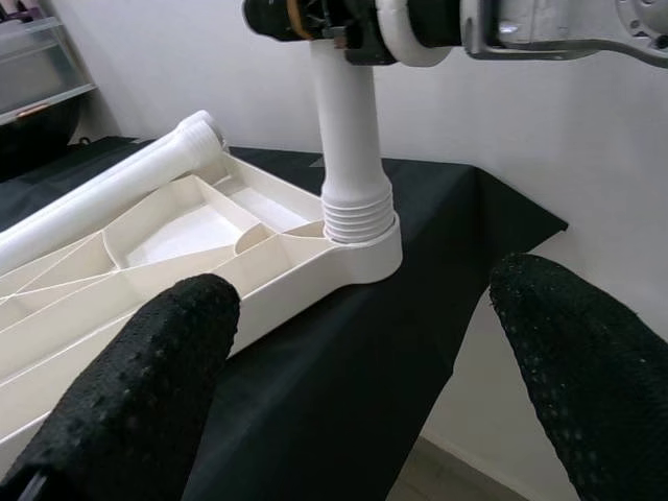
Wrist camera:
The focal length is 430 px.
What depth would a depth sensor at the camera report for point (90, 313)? About 32.5 centimeters.
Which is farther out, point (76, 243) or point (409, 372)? Point (76, 243).
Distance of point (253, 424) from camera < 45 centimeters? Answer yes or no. Yes.
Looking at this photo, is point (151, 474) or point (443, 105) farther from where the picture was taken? Point (443, 105).
